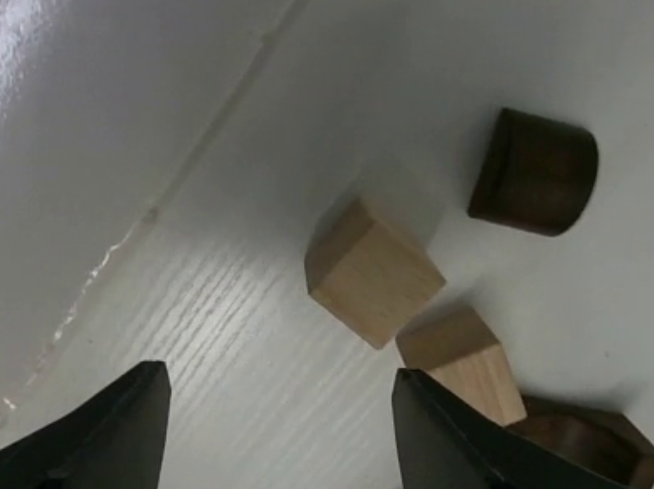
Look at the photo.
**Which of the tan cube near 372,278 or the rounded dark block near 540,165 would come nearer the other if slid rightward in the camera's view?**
The tan cube.

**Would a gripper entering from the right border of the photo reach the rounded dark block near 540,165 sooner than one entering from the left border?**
Yes.

